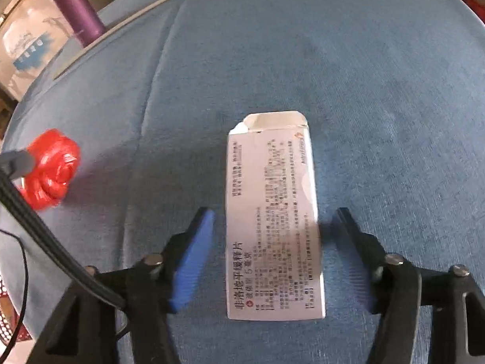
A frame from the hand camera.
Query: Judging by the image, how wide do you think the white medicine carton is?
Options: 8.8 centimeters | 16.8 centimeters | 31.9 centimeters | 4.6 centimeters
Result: 4.6 centimeters
